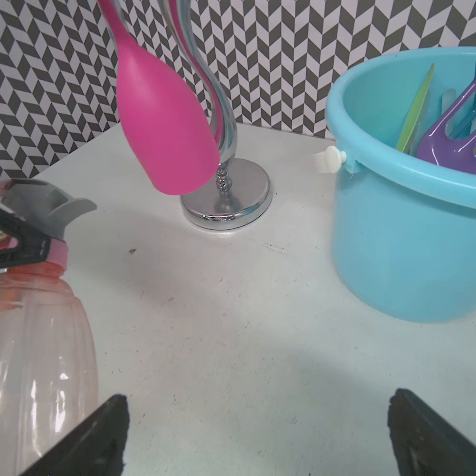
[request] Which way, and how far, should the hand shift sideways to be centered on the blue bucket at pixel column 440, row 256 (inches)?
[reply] right: 5.0 in
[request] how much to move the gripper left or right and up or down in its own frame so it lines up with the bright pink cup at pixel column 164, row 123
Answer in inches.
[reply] left: 2.9 in / up: 2.9 in
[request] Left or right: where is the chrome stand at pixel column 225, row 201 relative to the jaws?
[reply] left
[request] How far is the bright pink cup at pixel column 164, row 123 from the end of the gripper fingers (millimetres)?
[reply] 217 mm
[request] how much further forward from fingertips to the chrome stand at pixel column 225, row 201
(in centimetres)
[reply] 32.0 cm
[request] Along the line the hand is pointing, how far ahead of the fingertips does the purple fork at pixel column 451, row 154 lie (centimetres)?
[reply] 19.5 cm
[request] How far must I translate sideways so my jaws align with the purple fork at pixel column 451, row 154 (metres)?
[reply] right: 0.186 m
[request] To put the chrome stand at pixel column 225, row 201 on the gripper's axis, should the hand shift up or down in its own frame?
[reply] down
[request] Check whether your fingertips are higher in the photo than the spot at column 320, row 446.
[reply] yes
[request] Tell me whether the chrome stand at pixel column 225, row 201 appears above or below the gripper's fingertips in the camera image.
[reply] above
